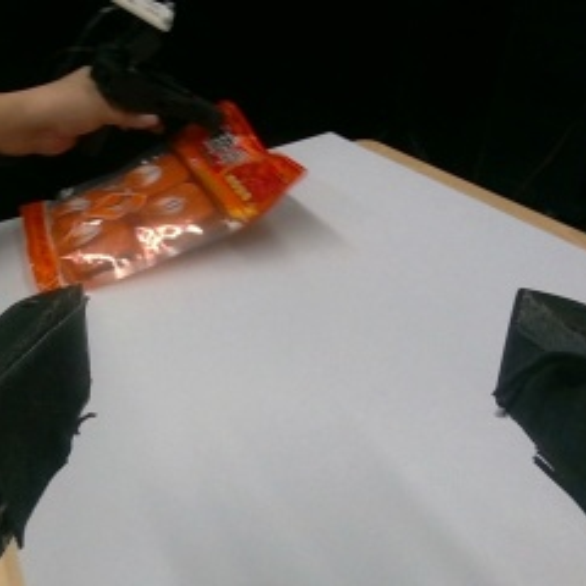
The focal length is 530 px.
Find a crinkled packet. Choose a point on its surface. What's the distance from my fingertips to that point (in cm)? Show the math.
Where the fingertips would meet: pixel (282, 323), depth ≈ 11.2 cm
Crinkled packet: pixel (201, 186), depth ≈ 52.1 cm
Forward = object depth - fingertip depth = 52.1 - 11.2 = 40.9 cm
Right of the fingertips ≈ -4.7 cm
Down from the fingertips ≈ -11.0 cm
Straight-line distance = √(forward² + right² + down²) = √(40.9² + (-4.7)² + (-11.0)²) = 42.6 cm
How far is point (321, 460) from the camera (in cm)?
31.0
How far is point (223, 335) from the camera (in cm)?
40.2
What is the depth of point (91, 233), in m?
0.491
